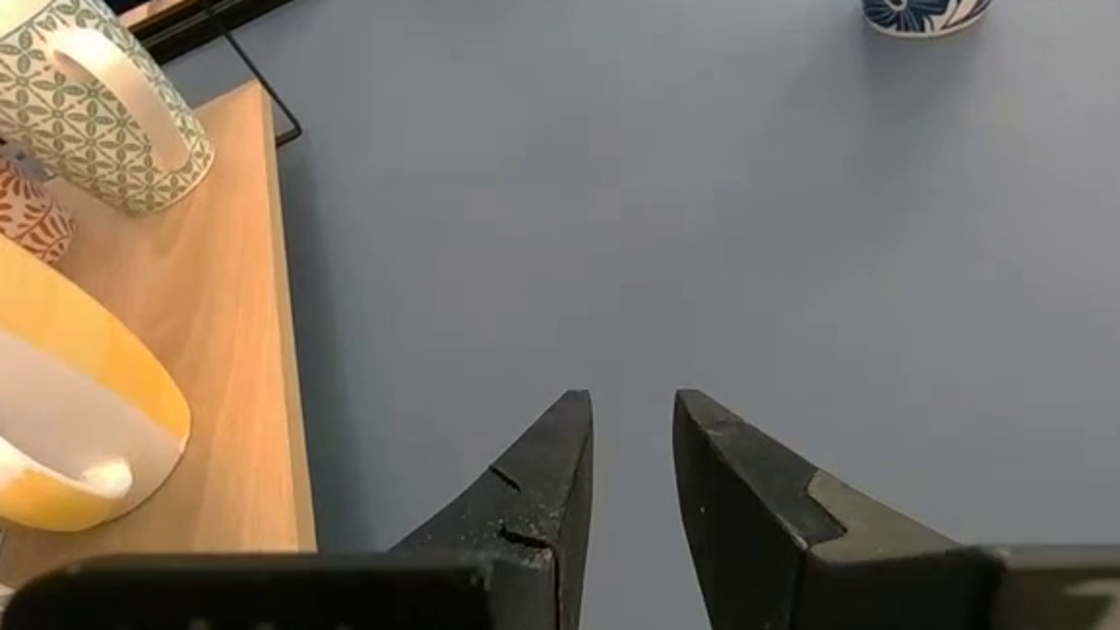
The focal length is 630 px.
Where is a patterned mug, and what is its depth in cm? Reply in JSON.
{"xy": [88, 90], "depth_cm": 31.1}
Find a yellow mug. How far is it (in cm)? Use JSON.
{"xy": [57, 417], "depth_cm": 20.2}
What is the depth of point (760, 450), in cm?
8.2
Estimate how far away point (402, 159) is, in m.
0.418
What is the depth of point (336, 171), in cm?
43.5
